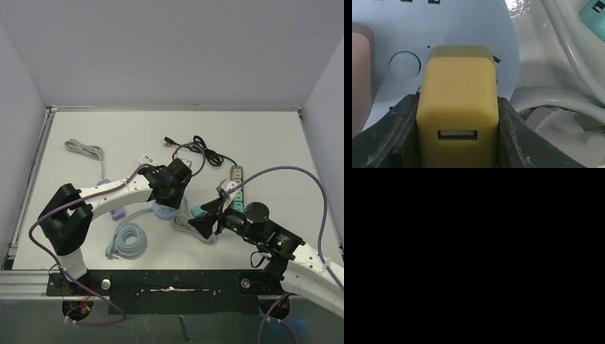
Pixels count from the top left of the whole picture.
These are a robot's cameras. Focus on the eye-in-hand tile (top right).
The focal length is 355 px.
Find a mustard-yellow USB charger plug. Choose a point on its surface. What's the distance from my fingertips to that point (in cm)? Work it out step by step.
Where the fingertips would meet: pixel (459, 101), depth: about 15.0 cm
Mustard-yellow USB charger plug: pixel (458, 115), depth: about 10.9 cm
Ahead = object depth - fingertip depth = 10.9 - 15.0 = -4.1 cm
Right of the fingertips: about 0.1 cm
Down from the fingertips: about 0.0 cm
Total distance = sqrt(ahead^2 + right^2 + down^2) = sqrt((-4.1)^2 + 0.1^2 + 0.0^2) = 4.1 cm
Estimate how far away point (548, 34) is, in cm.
18.9
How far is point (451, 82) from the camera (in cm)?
12.0
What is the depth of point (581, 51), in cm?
19.5
